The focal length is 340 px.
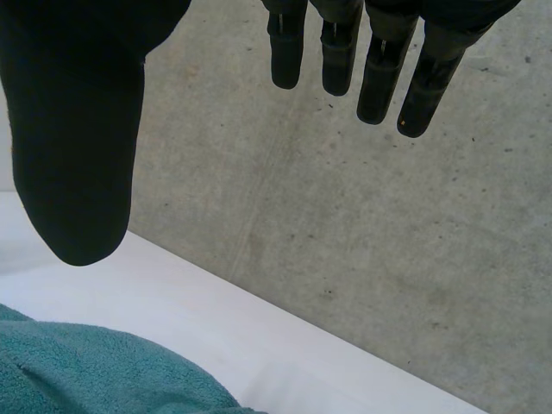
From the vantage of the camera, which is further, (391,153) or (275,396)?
(391,153)

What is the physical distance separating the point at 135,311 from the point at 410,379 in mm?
496

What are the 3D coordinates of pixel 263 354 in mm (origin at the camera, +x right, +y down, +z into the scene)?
(-15, 236, 531)

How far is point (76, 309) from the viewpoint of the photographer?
0.477 metres

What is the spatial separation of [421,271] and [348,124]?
1.014 feet

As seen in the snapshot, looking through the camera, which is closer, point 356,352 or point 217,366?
point 217,366

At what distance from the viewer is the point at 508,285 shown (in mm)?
587

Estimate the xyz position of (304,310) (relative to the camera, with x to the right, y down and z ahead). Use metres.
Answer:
(0.064, 0.220, 0.702)

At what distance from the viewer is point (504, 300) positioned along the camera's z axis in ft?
1.932

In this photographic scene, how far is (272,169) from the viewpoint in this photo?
712 millimetres

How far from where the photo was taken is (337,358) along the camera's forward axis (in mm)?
597

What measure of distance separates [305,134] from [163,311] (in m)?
0.422

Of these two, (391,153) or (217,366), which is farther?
(391,153)

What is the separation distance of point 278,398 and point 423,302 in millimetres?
336

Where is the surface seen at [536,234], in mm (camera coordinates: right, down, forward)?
(447, 51, 572)

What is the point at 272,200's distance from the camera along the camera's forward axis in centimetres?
71.5

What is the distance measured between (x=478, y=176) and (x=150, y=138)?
2.275 feet

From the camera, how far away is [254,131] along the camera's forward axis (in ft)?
2.365

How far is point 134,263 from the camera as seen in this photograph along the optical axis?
0.670m

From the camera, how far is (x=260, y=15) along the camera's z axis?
0.706 metres

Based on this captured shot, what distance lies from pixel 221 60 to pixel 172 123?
0.180m
